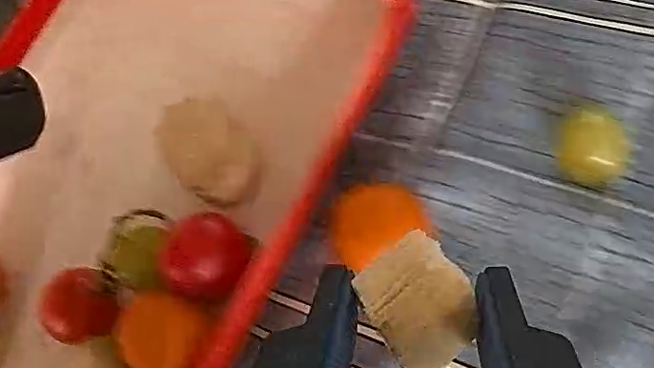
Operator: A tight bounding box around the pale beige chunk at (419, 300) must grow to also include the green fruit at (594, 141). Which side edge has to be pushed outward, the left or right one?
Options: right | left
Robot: right
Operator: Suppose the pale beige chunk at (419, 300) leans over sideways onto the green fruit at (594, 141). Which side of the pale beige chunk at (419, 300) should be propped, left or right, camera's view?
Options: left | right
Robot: right
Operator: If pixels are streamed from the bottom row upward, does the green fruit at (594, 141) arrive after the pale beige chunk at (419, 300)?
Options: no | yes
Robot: yes
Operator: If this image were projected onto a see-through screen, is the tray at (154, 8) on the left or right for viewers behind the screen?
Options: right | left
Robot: right
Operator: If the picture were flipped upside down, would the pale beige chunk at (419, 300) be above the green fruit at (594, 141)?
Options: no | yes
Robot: yes
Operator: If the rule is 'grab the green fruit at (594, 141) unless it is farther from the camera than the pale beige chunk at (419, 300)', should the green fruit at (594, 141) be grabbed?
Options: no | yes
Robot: no
